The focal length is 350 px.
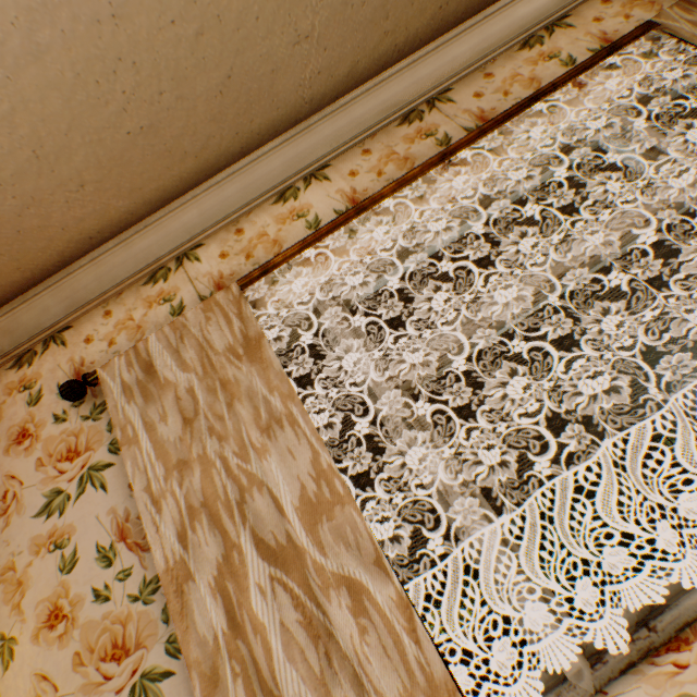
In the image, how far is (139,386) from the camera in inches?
59.1

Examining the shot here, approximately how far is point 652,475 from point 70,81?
60.0 feet

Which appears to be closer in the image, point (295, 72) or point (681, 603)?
point (681, 603)

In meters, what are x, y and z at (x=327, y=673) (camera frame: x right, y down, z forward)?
(-0.06, 0.98, 1.05)

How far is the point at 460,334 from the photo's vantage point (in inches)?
59.1

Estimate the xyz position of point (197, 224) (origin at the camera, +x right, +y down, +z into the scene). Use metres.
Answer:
(-0.81, -0.66, 1.87)

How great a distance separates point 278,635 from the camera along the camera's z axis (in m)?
1.09

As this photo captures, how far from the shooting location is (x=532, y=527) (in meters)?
12.9

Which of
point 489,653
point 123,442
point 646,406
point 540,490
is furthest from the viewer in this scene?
point 646,406

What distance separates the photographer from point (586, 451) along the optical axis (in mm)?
29359

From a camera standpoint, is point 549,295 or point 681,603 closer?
point 681,603

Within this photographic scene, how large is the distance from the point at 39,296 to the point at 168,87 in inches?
48.5

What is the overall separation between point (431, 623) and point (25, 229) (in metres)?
20.5

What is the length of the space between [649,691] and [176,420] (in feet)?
5.69

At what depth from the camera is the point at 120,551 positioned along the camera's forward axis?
138cm

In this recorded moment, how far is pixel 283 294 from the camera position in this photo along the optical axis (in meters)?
1.67

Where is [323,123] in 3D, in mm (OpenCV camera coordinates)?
(-133, -1222, 1894)

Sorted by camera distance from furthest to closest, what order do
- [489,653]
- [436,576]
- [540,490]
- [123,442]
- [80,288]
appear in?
1. [540,490]
2. [436,576]
3. [489,653]
4. [80,288]
5. [123,442]

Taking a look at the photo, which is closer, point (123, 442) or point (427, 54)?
point (123, 442)

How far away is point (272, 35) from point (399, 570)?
38684mm

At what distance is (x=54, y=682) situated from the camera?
1.26 meters

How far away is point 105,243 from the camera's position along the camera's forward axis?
1.85 meters

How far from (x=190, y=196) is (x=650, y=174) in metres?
2.32
